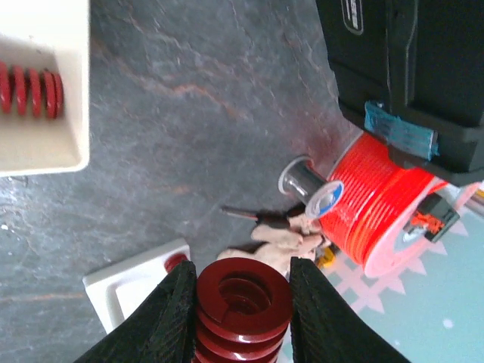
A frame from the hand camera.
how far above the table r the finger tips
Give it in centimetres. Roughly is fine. 19 centimeters.
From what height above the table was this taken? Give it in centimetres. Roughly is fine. 24 centimeters.
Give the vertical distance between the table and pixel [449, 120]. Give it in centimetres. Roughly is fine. 14 centimeters.
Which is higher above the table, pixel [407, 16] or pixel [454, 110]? Pixel [454, 110].
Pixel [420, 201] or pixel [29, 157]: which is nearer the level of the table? Pixel [29, 157].
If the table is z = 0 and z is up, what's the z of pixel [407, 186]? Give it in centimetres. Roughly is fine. 9 centimeters.
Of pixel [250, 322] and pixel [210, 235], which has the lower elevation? Pixel [210, 235].
